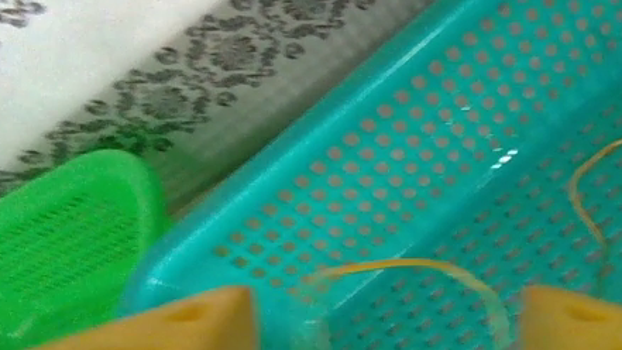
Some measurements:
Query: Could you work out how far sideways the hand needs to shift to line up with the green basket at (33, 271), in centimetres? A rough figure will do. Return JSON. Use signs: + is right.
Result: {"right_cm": -25}
